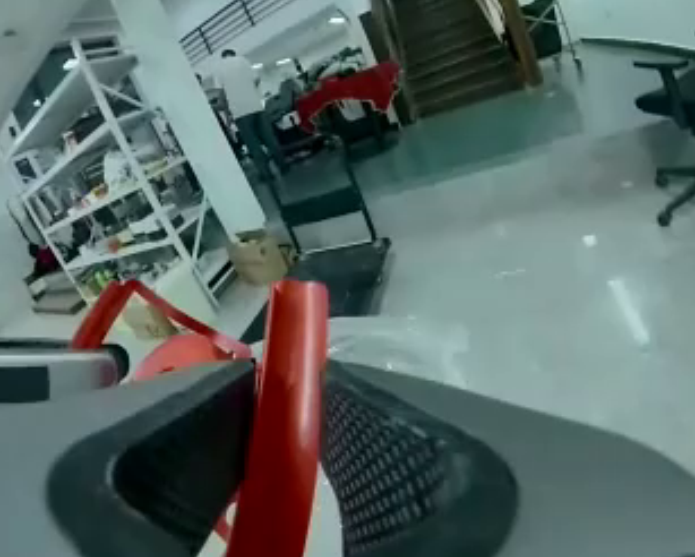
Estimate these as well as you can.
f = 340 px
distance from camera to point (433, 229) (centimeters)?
about 213.1 cm

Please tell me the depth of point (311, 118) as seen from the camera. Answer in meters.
about 2.725 m

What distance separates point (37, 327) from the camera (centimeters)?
about 350.8 cm

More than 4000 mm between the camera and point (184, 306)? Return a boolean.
false

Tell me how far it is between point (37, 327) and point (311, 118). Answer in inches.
about 174.1 in

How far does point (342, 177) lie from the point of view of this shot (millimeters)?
about 2922 mm

